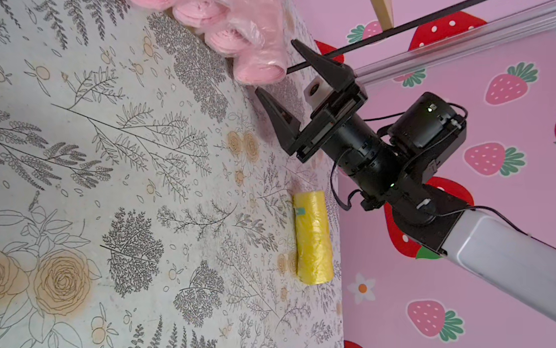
How far away does the spot at pixel (463, 22) sit from the point where this was shot?
0.780 m.
How far away does the spot at pixel (279, 244) sit from the point where this was shot?
0.464 m.
How far away does the spot at pixel (222, 48) sit from the point where this was shot?
0.377 m.
